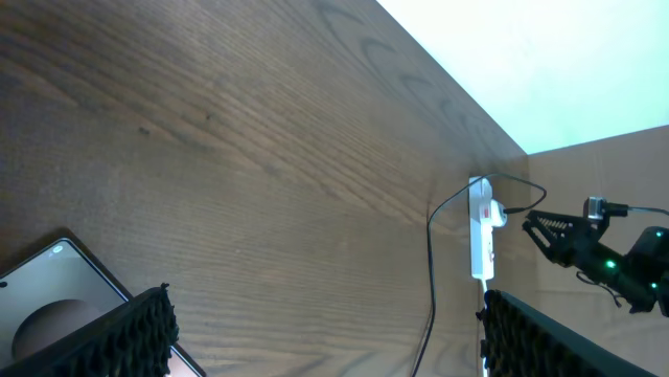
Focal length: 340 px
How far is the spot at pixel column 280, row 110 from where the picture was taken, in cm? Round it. ~38 centimeters
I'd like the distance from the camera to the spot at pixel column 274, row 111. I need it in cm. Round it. ~37 centimeters
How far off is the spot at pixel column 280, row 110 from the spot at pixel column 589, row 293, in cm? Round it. ~95 centimeters
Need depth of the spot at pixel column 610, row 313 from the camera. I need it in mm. ~831 millimeters
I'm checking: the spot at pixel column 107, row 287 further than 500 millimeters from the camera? no
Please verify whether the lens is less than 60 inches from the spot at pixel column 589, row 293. yes
